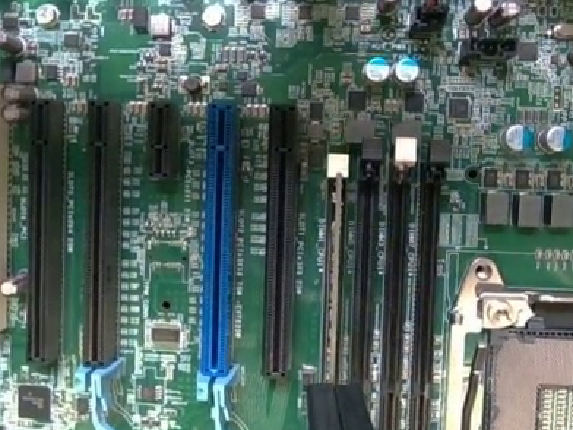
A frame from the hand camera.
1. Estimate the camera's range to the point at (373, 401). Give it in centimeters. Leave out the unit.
19.8
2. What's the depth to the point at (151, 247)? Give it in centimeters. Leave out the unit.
20.2
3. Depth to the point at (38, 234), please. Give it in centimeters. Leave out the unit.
19.7
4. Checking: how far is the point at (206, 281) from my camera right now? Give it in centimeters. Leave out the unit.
19.2
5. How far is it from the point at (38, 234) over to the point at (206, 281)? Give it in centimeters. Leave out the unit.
6.1
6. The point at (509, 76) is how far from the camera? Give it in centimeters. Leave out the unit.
18.8
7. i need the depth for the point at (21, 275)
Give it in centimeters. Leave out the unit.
20.0
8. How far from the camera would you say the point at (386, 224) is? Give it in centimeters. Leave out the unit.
19.3
